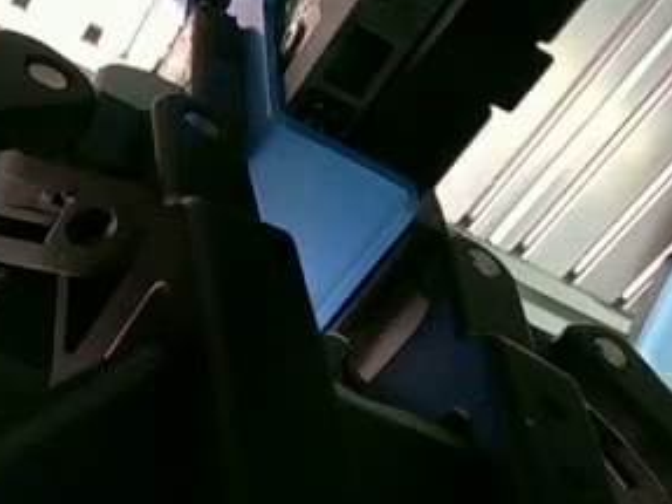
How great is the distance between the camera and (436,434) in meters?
0.097

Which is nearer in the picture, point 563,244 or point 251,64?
point 251,64

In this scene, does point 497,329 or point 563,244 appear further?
point 563,244

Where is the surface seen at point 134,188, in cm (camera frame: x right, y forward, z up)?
(-2.4, 10.7, 0.7)

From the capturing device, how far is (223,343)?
0.269 feet

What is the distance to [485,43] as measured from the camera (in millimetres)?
121

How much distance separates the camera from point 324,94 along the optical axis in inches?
4.93

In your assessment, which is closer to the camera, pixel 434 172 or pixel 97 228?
pixel 97 228

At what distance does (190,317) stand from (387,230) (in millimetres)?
52

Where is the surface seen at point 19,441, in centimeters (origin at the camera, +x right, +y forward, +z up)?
(-2.4, 7.0, -1.5)

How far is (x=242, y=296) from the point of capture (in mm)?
88

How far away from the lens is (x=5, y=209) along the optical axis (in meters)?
0.102

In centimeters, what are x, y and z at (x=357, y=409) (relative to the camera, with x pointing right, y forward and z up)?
(0.2, 9.3, -1.5)

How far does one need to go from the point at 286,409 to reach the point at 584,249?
0.510 m

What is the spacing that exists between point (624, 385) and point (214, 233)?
58 mm

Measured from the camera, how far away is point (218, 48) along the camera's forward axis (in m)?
0.142

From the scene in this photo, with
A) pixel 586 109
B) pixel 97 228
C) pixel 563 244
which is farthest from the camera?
pixel 563 244

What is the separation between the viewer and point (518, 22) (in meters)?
0.119

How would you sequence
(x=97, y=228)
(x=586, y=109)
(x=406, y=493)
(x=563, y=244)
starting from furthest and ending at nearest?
(x=563, y=244), (x=586, y=109), (x=97, y=228), (x=406, y=493)

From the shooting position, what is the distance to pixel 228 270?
90mm

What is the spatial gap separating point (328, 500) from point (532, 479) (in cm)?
2.5

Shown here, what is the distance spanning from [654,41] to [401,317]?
1.347ft

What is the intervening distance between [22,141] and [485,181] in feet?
1.481
